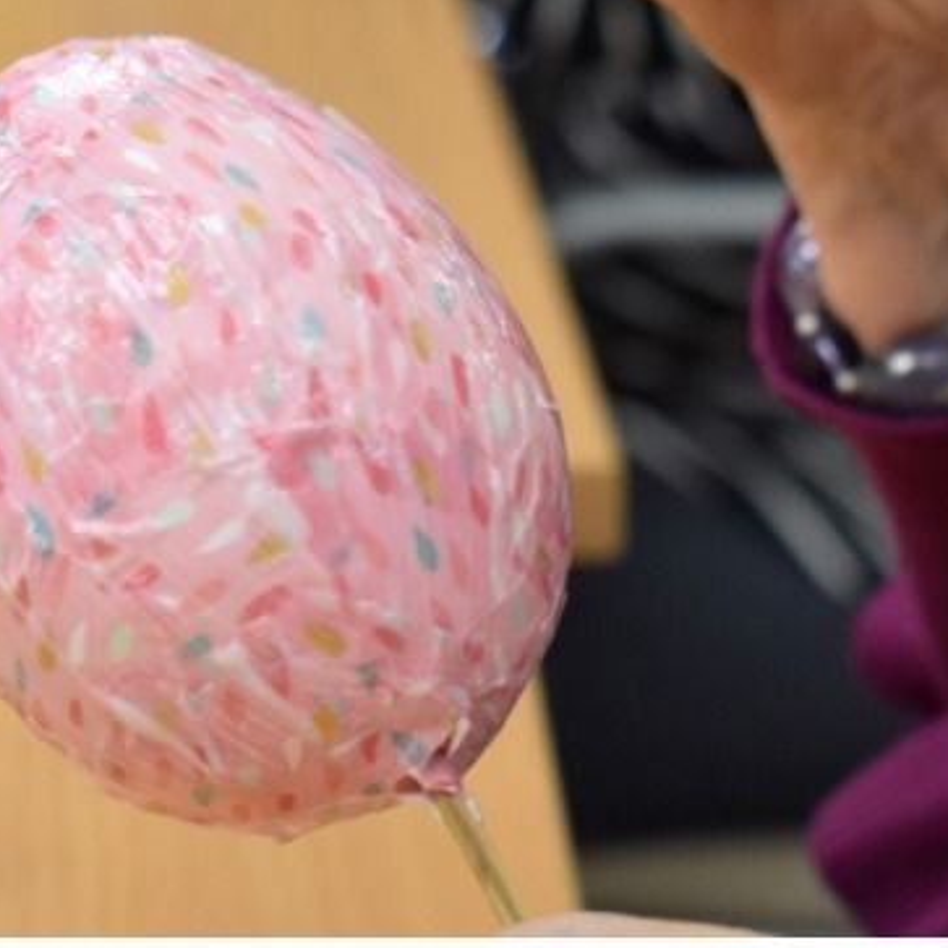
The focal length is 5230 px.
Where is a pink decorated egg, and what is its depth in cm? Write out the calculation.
Position in the image: (220, 440)
Opposite edges: (32, 63), (400, 792)
Size in pixels = sqrt((400 - 32)^2 + (792 - 63)^2) = 817 px
True size ≈ 9.9 cm
Depth = focal length * true size / size in pixels = 5230 * 9.9 / 817 = 63.4 cm
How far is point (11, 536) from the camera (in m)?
0.631
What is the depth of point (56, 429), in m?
0.629
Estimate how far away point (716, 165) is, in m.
1.228
